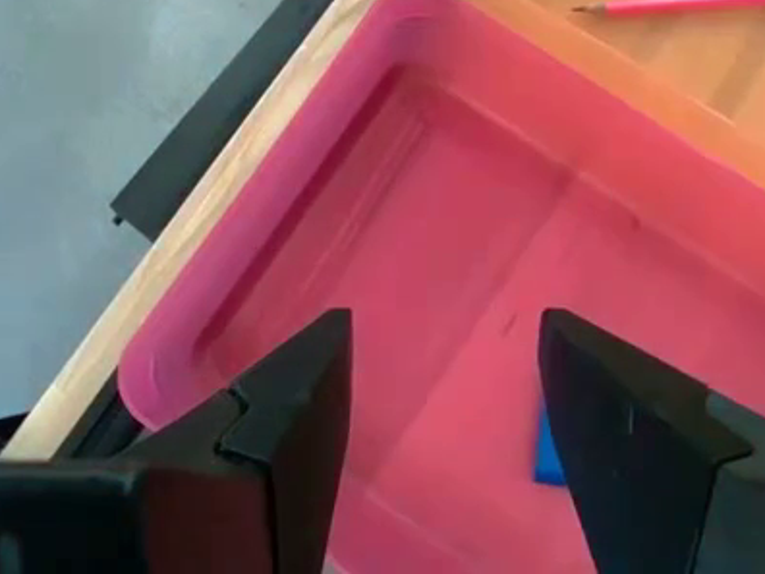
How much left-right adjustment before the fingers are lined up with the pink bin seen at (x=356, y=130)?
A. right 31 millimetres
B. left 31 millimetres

B.

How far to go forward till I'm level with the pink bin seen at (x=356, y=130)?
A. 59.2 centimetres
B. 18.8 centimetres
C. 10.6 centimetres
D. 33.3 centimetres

B.

